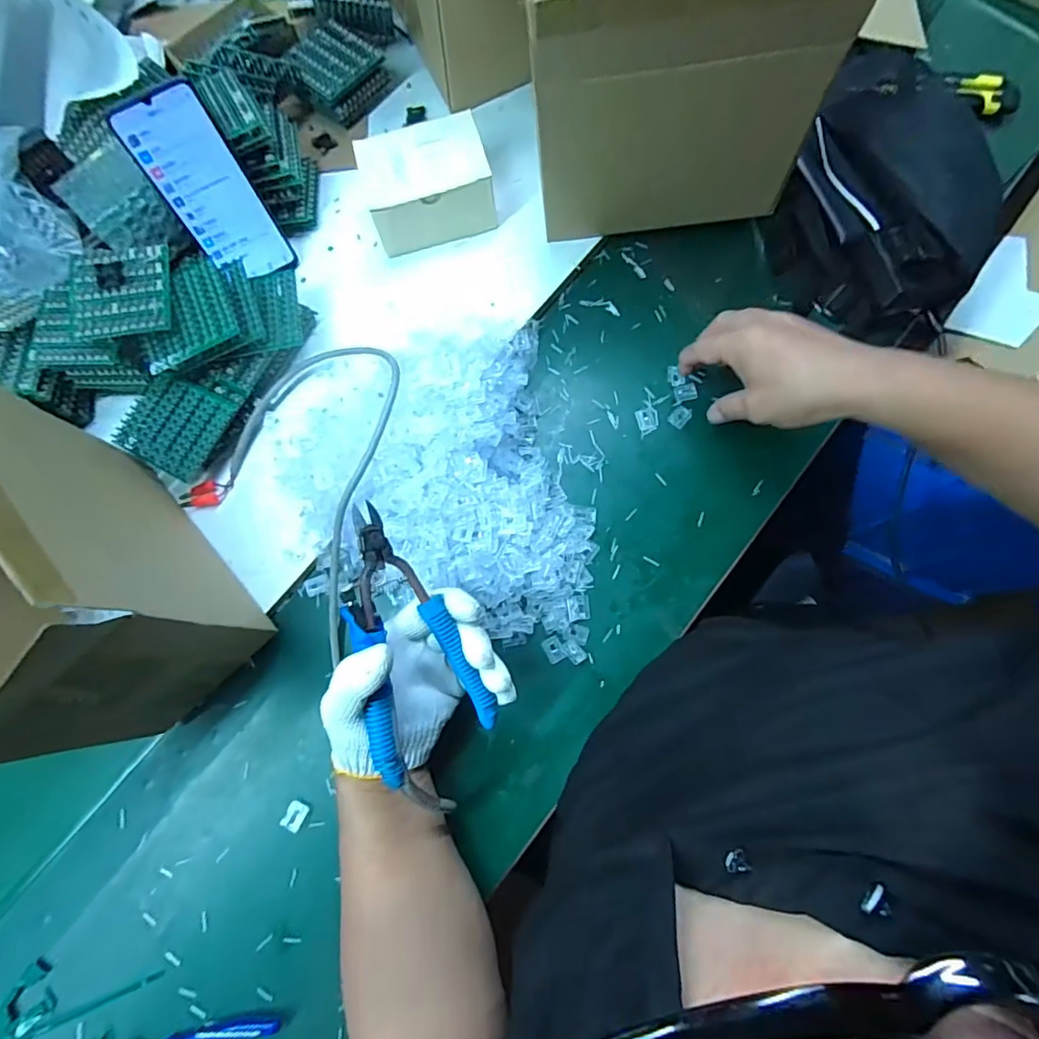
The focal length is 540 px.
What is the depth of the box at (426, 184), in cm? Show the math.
Edges: (364, 201), (490, 167)
Real span across the line of sight ≈ 13.0 cm
Span in the image = √((490 − 364)² + (201 − 167)²) = 131 px
Distance = focal length × real span / span in the image = 540 × 13.0 / 131 = 53.6 cm
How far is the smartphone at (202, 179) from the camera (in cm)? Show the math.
Edges: (147, 93), (261, 277)
Real span across the line of sight ≈ 20.1 cm
Span in the image = √((261 − 147)² + (277 − 93)²) = 216 px
Distance = focal length × real span / span in the image = 540 × 20.1 / 216 = 50.2 cm
